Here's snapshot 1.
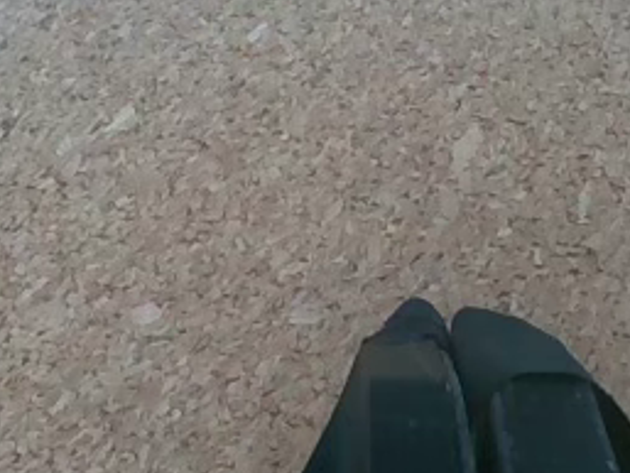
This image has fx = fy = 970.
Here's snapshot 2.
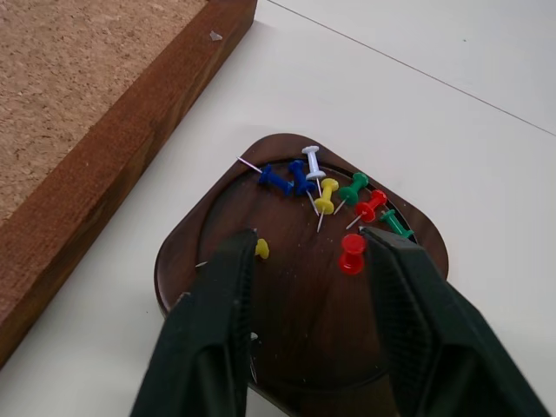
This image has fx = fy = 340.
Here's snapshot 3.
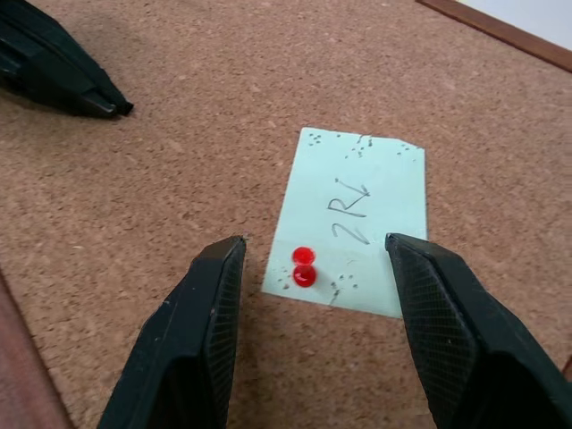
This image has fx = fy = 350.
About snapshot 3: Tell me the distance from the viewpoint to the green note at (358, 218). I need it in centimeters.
12.4
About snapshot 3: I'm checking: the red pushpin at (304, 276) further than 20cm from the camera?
no
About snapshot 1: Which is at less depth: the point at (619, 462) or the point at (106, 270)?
point at (619, 462)
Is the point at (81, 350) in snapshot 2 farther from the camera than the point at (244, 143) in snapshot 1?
no
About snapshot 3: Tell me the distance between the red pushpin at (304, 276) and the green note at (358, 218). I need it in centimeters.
3.0
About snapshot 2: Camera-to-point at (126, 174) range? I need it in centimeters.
11.9
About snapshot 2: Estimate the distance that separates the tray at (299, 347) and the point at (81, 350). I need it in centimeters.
6.5
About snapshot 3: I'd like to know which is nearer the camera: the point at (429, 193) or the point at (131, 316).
point at (131, 316)
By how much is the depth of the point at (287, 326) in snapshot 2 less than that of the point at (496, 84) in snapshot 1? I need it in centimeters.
2.0
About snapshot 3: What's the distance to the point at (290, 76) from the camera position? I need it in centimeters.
17.1
